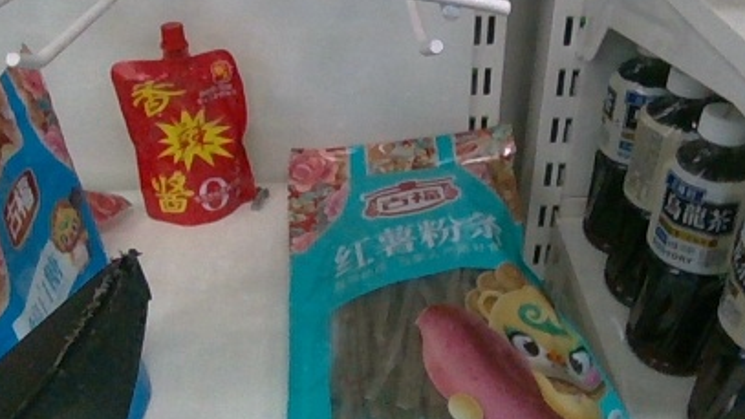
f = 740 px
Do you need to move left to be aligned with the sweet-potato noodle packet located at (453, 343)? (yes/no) No
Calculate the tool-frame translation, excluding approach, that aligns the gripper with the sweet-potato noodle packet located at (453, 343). Right by 39 mm / down by 270 mm.
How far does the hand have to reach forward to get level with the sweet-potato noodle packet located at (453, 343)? 236 mm.
